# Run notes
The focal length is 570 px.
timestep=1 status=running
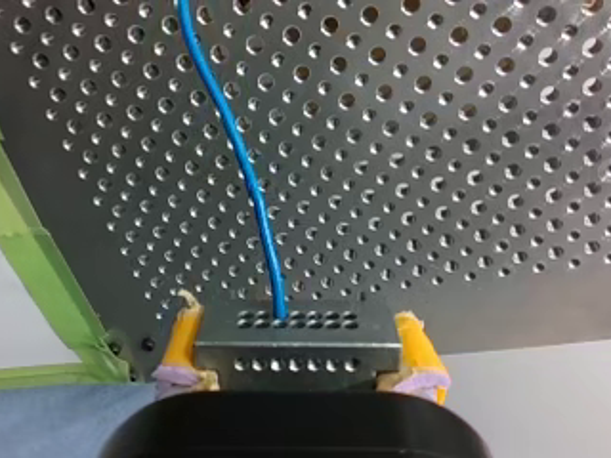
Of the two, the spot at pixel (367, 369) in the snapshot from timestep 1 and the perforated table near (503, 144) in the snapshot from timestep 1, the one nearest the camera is the spot at pixel (367, 369) in the snapshot from timestep 1.
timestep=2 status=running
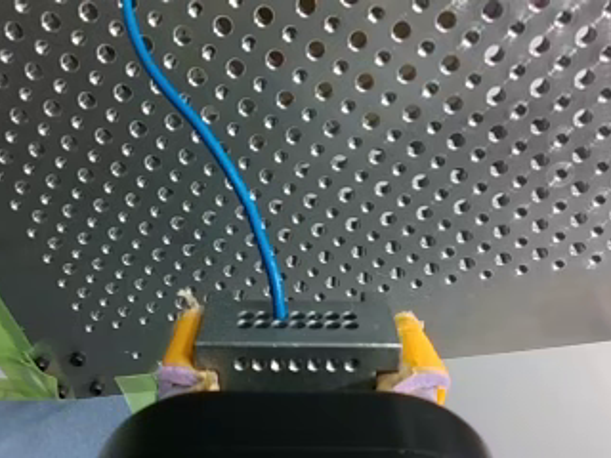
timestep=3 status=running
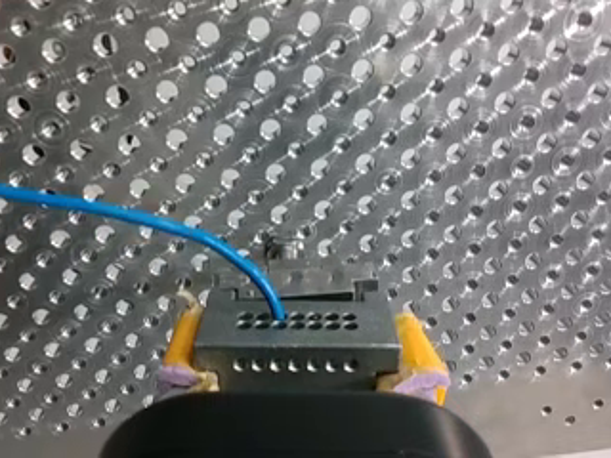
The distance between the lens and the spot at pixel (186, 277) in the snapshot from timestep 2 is 35.8 centimeters.
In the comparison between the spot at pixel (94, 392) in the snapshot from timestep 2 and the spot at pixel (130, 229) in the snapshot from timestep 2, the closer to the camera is the spot at pixel (130, 229) in the snapshot from timestep 2.
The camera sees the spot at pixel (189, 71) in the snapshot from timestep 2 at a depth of 28.5 centimeters.
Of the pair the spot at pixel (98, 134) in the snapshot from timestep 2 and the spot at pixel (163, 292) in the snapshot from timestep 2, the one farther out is the spot at pixel (163, 292) in the snapshot from timestep 2.
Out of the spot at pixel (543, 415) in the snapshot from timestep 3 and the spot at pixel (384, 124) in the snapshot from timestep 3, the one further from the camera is the spot at pixel (543, 415) in the snapshot from timestep 3.
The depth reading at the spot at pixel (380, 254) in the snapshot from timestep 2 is 34.1 centimeters.
